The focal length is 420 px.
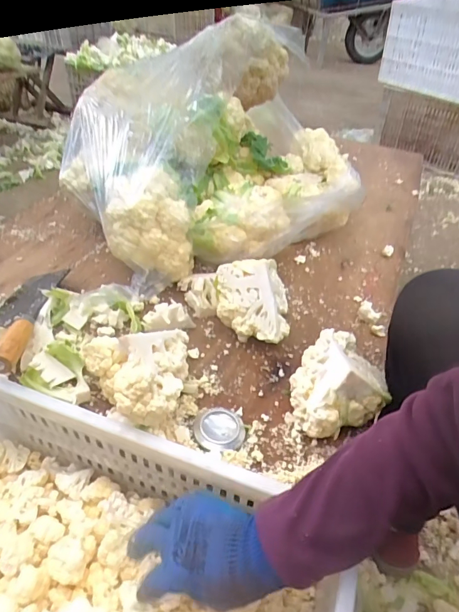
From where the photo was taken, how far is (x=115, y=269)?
784 millimetres

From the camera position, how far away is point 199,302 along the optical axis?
2.176 ft

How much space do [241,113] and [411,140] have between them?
1.21 m

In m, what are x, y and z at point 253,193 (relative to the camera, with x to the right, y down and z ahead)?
(0.042, -0.197, 0.735)

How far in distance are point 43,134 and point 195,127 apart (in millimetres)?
1545

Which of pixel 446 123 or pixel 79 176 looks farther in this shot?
pixel 446 123

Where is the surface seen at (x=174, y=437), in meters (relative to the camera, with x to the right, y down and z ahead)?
(-0.066, 0.159, 0.507)

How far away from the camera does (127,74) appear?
818mm

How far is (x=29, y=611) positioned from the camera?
1.562ft

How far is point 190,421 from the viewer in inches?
21.05

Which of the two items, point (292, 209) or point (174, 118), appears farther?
point (292, 209)

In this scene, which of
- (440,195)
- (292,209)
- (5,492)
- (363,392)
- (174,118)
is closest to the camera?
(363,392)

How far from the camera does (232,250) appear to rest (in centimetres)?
71.6

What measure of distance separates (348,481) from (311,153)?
65.2 centimetres

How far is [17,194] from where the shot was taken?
153.9 centimetres

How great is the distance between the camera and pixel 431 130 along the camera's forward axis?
1.62 m

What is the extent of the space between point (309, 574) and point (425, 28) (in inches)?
66.59

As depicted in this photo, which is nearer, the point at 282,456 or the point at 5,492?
the point at 282,456

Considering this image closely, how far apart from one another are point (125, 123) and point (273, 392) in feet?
1.67

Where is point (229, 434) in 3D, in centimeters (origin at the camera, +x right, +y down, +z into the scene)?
(0.0, 15.6, 50.9)

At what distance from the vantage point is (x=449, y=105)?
5.063 feet

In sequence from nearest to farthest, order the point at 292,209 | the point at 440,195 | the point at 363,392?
the point at 363,392 → the point at 292,209 → the point at 440,195

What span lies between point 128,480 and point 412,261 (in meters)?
1.09
